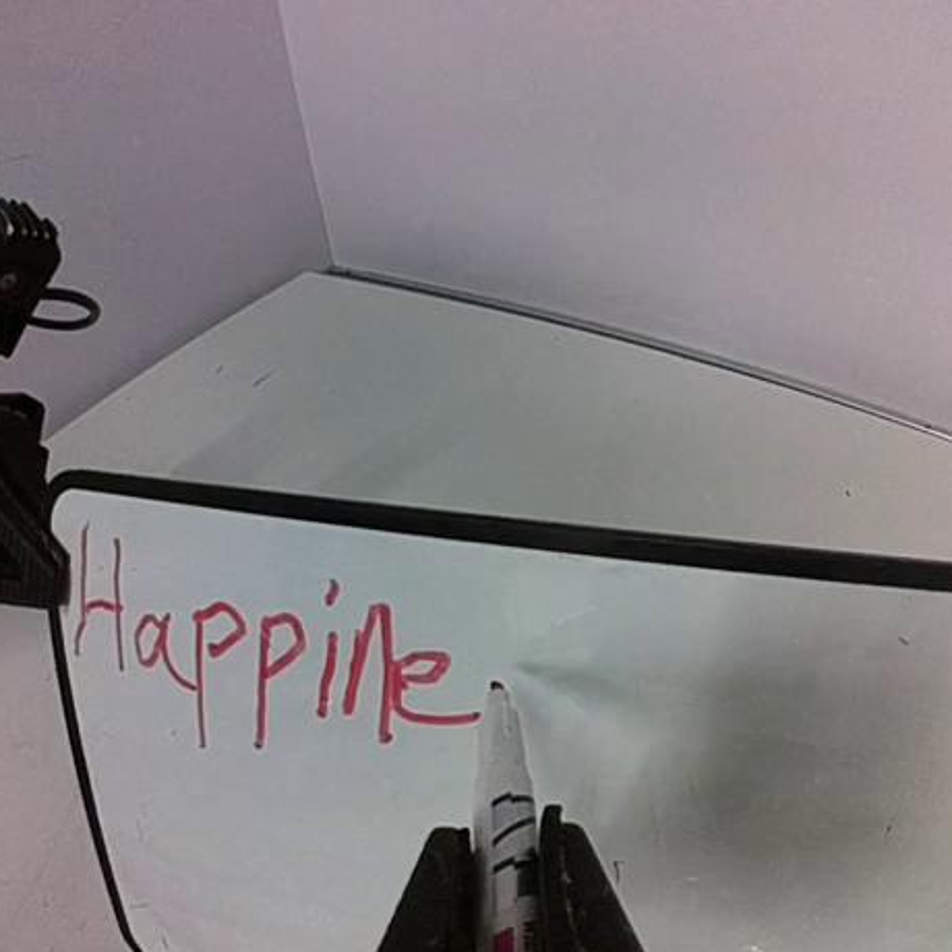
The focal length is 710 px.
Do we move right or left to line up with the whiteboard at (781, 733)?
Right
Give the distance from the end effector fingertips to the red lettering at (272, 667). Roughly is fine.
4 inches
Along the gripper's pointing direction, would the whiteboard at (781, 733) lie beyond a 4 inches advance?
Nope
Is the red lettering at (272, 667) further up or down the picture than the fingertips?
Up
